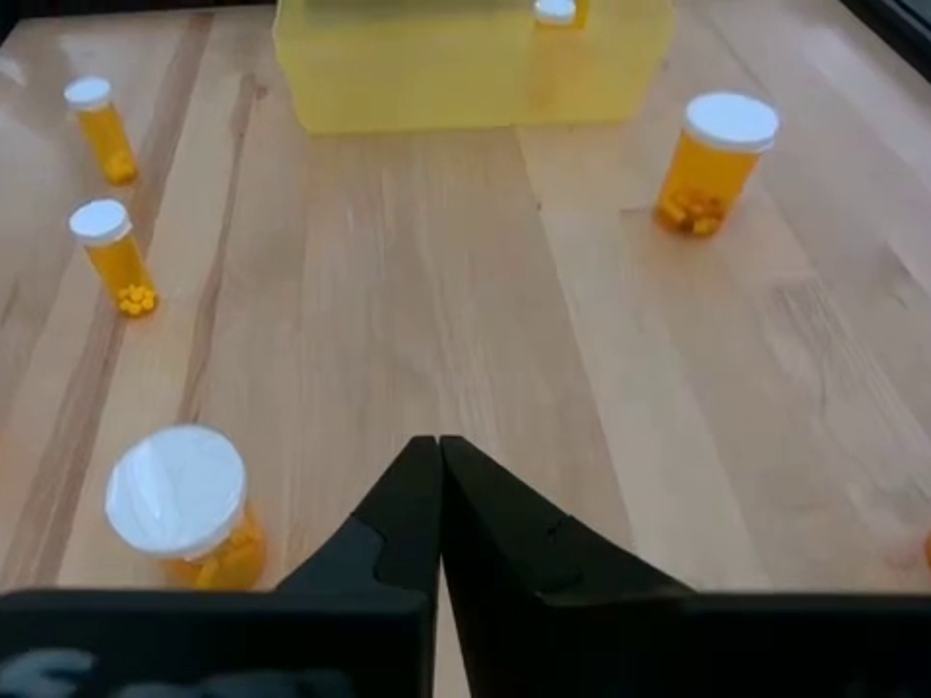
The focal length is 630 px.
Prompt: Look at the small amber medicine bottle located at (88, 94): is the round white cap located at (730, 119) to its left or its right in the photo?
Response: right

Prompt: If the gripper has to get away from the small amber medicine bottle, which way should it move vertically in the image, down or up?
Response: down

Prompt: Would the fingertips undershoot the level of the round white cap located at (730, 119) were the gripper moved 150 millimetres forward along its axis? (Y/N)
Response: Y

